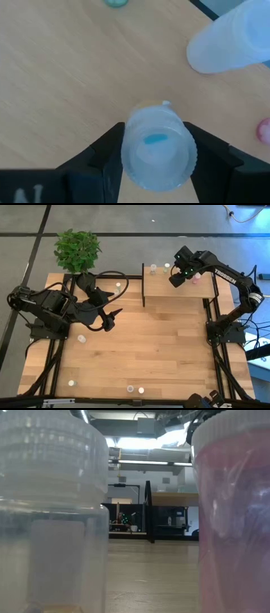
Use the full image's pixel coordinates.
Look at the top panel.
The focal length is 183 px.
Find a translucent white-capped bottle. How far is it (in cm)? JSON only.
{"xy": [156, 153], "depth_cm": 7.9}
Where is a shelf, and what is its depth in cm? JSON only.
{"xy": [40, 73], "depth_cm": 13.5}
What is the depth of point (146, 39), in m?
0.141
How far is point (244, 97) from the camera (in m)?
0.151
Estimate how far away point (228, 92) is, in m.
0.150
